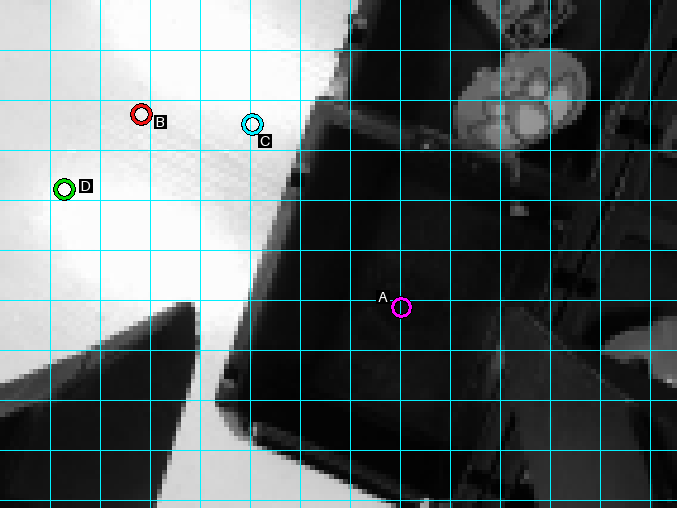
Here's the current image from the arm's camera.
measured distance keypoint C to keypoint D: 5 inches
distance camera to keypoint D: 14 inches
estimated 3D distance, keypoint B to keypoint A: 7 inches
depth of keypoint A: 12 inches
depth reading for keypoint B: 13 inches
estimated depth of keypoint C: 13 inches
